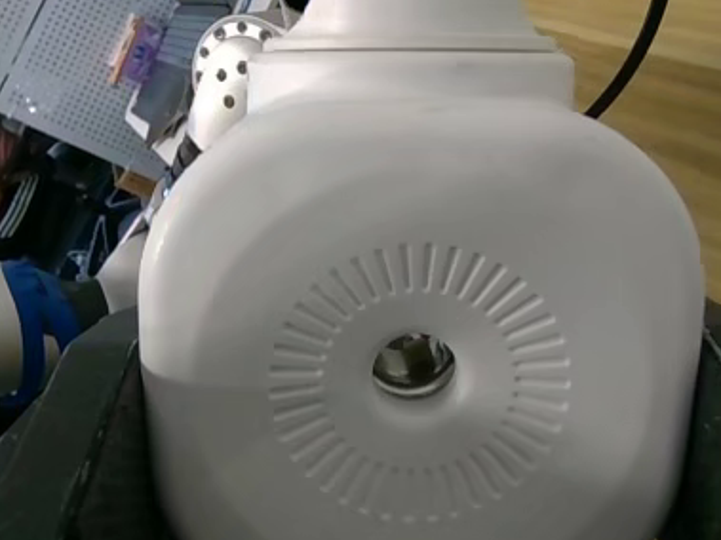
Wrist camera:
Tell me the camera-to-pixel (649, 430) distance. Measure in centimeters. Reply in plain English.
Roughly 7.5 centimeters.
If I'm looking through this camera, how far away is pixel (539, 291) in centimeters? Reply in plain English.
The camera is 7.2 centimeters from pixel (539, 291).
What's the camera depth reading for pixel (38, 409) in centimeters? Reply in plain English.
Looks like 7.0 centimeters.
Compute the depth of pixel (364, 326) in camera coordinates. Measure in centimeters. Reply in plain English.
Somewhere near 7.3 centimeters.
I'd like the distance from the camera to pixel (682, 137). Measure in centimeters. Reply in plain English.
The depth is 39.7 centimeters.
